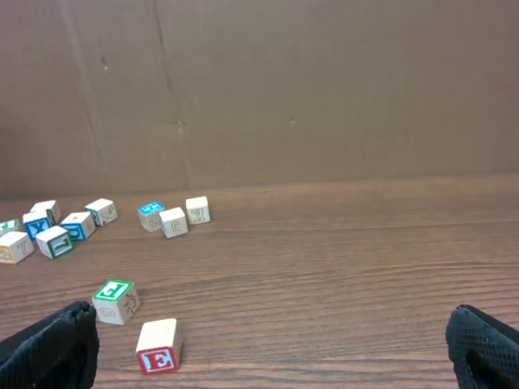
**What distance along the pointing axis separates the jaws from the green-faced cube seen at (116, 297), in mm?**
194

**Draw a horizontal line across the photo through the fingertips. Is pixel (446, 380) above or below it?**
below

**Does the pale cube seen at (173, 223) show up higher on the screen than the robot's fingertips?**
yes

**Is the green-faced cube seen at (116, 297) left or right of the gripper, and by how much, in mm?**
161 left

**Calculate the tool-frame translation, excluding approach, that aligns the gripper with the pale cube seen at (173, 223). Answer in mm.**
149 left, then 167 down

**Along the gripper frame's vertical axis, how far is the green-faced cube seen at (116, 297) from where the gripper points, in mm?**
163 down

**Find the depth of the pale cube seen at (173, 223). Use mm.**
482

